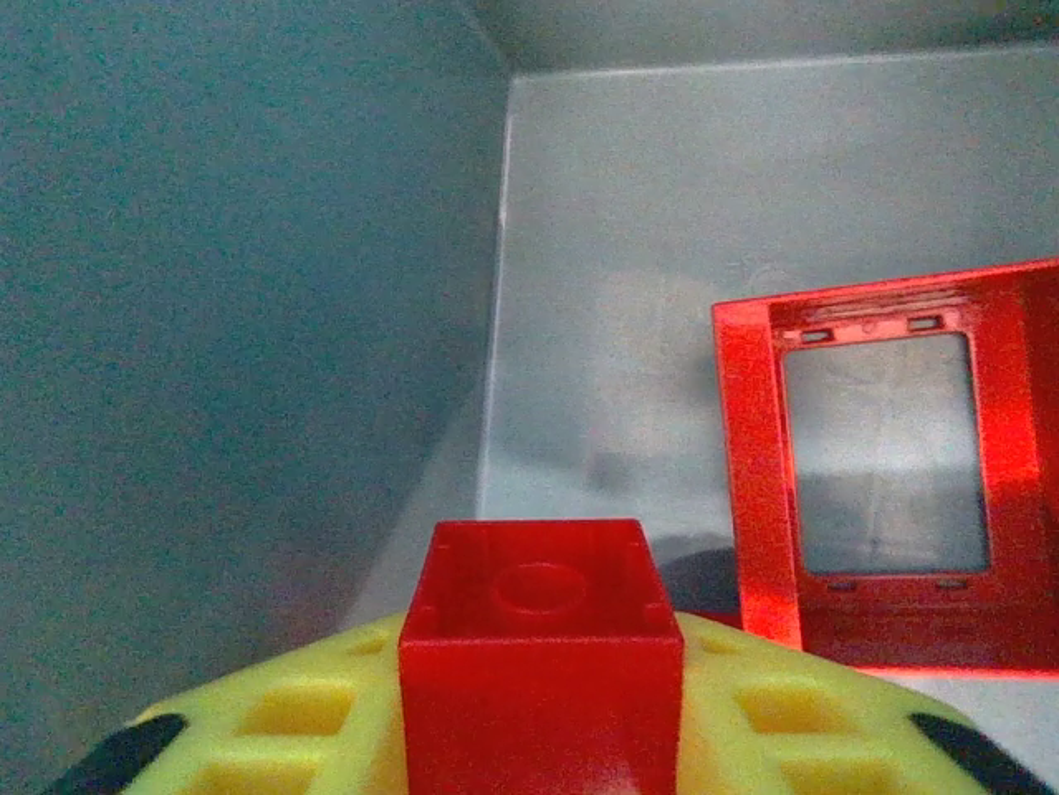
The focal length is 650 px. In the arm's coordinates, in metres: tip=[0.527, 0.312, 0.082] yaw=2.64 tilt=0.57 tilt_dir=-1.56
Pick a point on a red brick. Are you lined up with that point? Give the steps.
Red brick: pixel (541, 636)
Where the gripper would land: (541, 644)
Offset right in the image ≈ 0.008 m
Offset up in the image ≈ 0.009 m
Image right, in the arm's axes = (cos(yaw), sin(yaw)) = (cos(2.64), sin(2.64)) = (-0.877, 0.481)
Image up, in the arm's axes = (-sin(yaw), cos(yaw)) = (-0.481, -0.877)
Move = offset right × image right + offset up × image up = 0.008 × (-0.877, 0.481) + 0.009 × (-0.481, -0.877) = (-0.011, -0.004) m
Goal = tip + move = (0.527, 0.312) + (-0.011, -0.004) = (0.516, 0.308) m
Distance to move = √((-0.011)² + (-0.004)²) = 0.012 m
Lined up (within 0.02 m)? 0.012 < 0.02, so yes
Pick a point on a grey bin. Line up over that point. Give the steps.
Grey bin: pixel (247, 332)
Where the gripper would land: (541, 644)
Offset right in the image ≈ -0.031 m
Offset up in the image ≈ 0.044 m
Image right, in the arm's axes = (cos(yaw), sin(yaw)) = (cos(2.64), sin(2.64)) = (-0.877, 0.481)
Image up, in the arm's axes = (-sin(yaw), cos(yaw)) = (-0.481, -0.877)
Move = offset right × image right + offset up × image up = -0.031 × (-0.877, 0.481) + 0.044 × (-0.481, -0.877) = (0.006, -0.053) m
Goal = tip + move = (0.527, 0.312) + (0.006, -0.053) = (0.533, 0.259) m
Distance to move = √(0.006² + (-0.053)²) = 0.053 m
Lined up before moving (within 0.02 m)? 0.053 ≥ 0.02, so no
